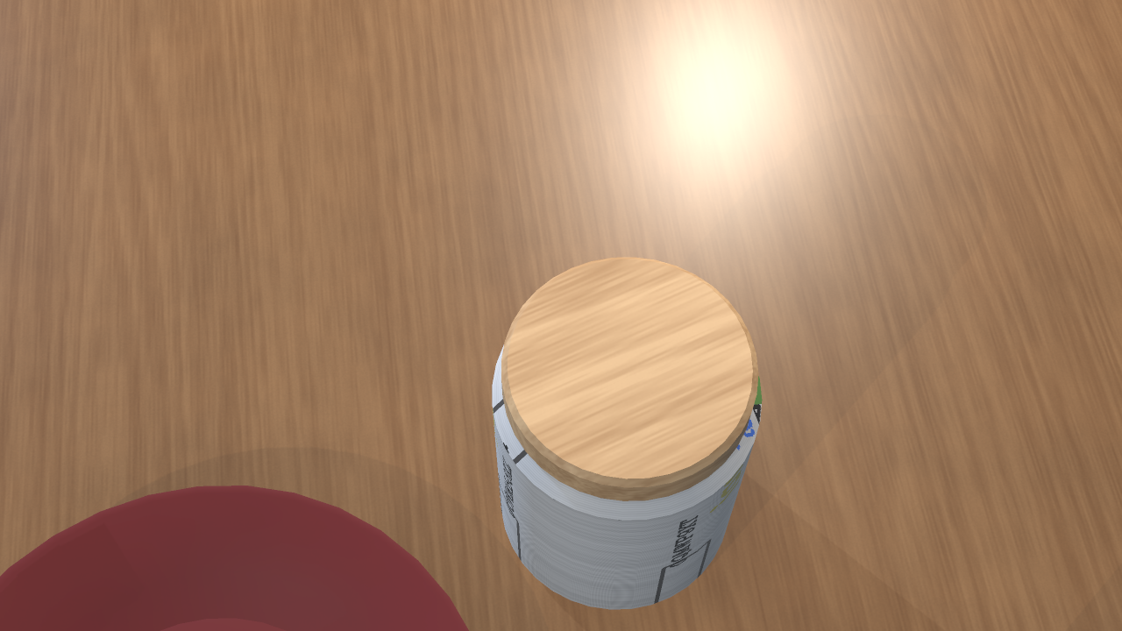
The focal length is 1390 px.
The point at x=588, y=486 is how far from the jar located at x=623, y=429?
20 millimeters
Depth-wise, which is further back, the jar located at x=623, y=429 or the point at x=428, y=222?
The point at x=428, y=222
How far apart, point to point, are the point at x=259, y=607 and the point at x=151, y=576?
41 millimeters
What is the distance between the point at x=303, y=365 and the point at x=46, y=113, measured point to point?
176 millimeters
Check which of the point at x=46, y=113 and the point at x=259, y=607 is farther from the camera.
The point at x=46, y=113
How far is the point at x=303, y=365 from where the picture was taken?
560 millimeters
